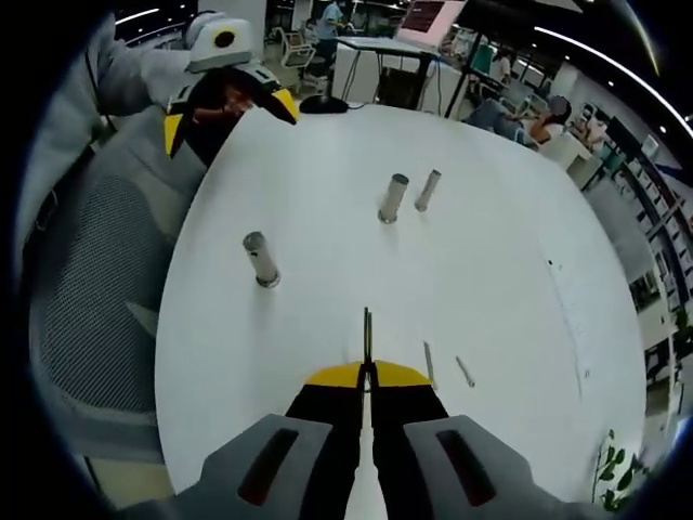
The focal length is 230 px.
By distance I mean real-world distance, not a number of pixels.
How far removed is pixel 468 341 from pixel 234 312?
0.249m

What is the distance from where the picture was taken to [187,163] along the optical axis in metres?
0.265

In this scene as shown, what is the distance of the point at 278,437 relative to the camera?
4.7 cm

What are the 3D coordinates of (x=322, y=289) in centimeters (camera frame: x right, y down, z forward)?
(-3.8, 2.8, 23.0)

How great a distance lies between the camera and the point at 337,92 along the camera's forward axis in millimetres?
1632

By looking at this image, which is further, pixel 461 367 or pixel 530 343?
pixel 530 343

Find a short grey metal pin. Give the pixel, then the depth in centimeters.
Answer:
(258, 259), 18.0 centimeters

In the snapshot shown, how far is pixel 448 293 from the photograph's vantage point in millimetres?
249

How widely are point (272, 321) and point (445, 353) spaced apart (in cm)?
17.7

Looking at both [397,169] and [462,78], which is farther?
[462,78]

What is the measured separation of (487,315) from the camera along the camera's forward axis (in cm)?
24.1

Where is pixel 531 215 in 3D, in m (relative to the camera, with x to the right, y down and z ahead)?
(0.354, -0.097, 0.369)

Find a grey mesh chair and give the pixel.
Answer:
[88, 282]

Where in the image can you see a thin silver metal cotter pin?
(366, 329)

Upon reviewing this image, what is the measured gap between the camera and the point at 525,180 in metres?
0.448

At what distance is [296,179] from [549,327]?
1.434 feet

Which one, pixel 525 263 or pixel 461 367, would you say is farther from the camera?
pixel 525 263

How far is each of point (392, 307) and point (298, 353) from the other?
0.105 metres

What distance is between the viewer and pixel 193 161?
10.85 inches

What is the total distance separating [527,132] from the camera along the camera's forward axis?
1386mm
